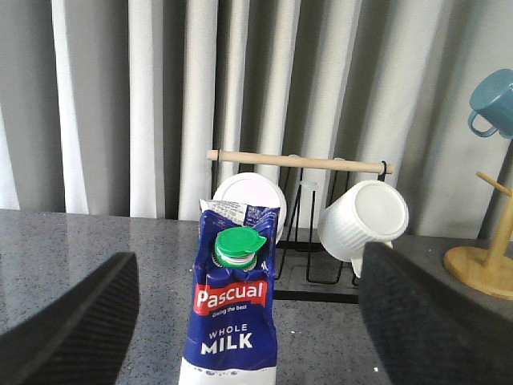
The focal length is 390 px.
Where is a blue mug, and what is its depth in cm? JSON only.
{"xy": [492, 96], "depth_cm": 52.1}
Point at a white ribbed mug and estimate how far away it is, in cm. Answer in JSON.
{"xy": [369, 212], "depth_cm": 45.7}
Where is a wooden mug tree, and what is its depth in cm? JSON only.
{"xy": [483, 269], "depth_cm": 61.7}
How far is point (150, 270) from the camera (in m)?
0.548
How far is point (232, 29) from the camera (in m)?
0.575
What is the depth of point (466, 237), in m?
0.735
